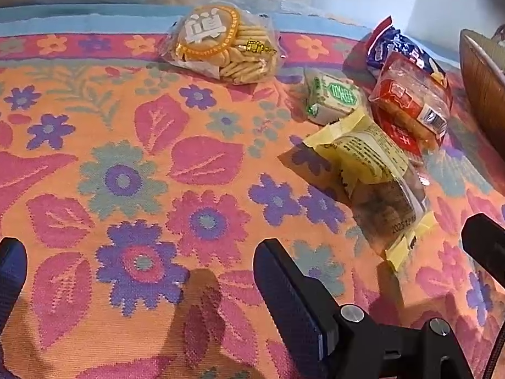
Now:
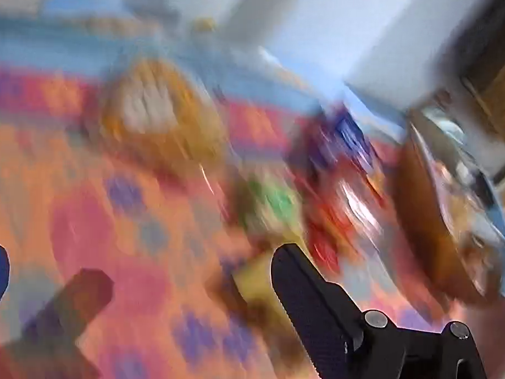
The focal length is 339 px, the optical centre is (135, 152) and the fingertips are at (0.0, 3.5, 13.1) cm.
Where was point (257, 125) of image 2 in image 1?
[311, 46]
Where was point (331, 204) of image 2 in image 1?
[394, 94]
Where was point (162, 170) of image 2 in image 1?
[230, 82]
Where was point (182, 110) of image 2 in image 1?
[235, 28]
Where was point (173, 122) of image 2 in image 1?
[225, 34]
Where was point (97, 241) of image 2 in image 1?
[177, 127]
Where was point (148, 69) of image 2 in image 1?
[202, 7]
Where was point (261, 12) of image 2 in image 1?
out of view
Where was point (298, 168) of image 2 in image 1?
[356, 74]
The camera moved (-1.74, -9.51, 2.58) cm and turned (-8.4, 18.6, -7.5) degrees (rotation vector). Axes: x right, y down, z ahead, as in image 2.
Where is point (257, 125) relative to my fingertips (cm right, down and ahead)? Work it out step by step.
In image 1: (311, 46)
Lens distortion: too large to triangulate
Estimated depth: about 25.8 cm
Right of the camera: about 9.8 cm
Down from the camera: about -2.2 cm
Offset = (right, down, depth) - fingertips = (9.8, -2.2, 25.8) - (0.0, 3.5, 13.1) = (9.8, -5.7, 12.7) cm
Between the fingers? no
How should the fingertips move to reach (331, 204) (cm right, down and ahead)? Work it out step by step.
In image 1: (394, 94)
Lens distortion: too large to triangulate
Estimated depth: about 20.7 cm
Right of the camera: about 13.7 cm
Down from the camera: about 3.6 cm
Offset = (right, down, depth) - fingertips = (13.7, 3.6, 20.7) - (0.0, 3.5, 13.1) = (13.7, 0.1, 7.6) cm
Between the fingers? no
